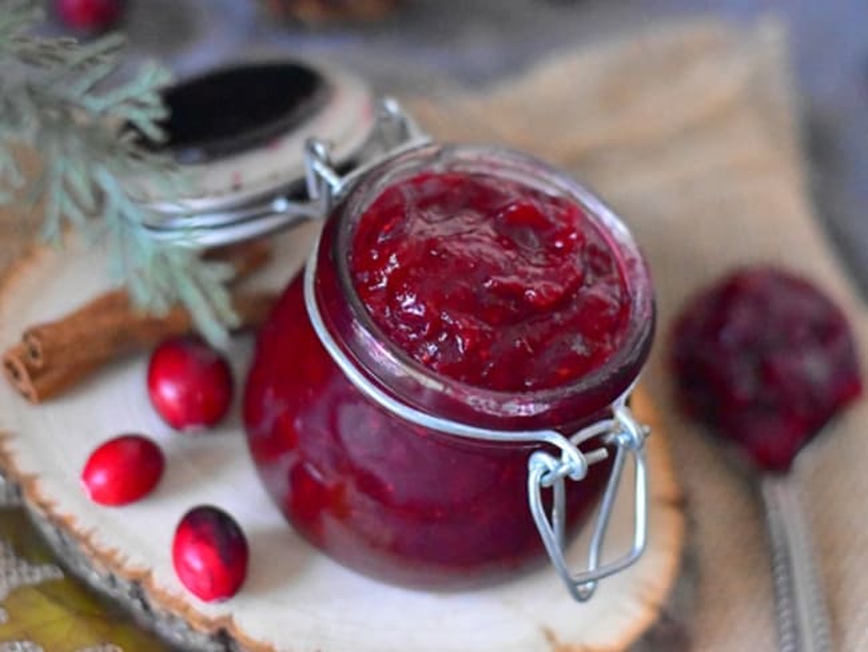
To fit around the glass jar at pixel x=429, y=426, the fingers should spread 8 centimetres.
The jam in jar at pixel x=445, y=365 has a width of 8 centimetres.
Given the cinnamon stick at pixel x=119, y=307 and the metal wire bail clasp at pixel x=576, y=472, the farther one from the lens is the cinnamon stick.
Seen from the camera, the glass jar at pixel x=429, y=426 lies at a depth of 30 centimetres.
